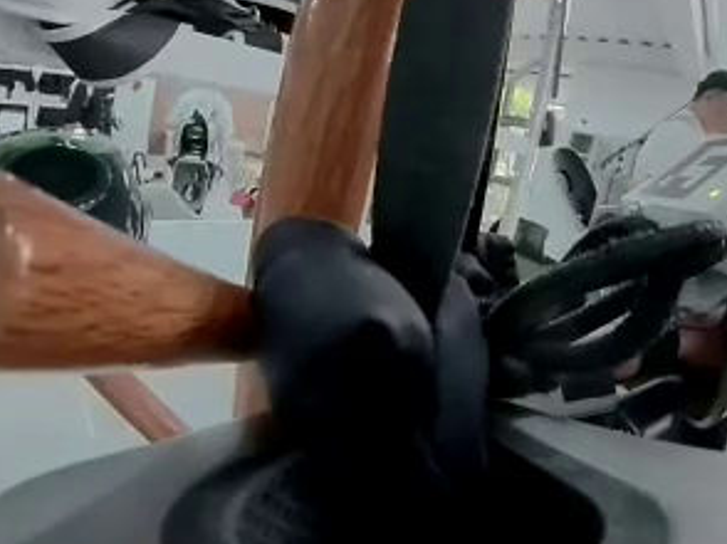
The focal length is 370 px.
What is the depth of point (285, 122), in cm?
9.8
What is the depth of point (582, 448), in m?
0.071
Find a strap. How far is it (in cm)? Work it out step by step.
Position in the image: (446, 72)
Edges: (385, 95), (493, 113)
Size in the image = √((493 − 385)² + (113 − 95)²) = 109 px
Real size ≈ 2.6 cm
Depth = focal length × real size ÷ size in the image = 370 × 2.6 ÷ 109 = 8.8 cm
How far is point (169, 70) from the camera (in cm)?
34.5
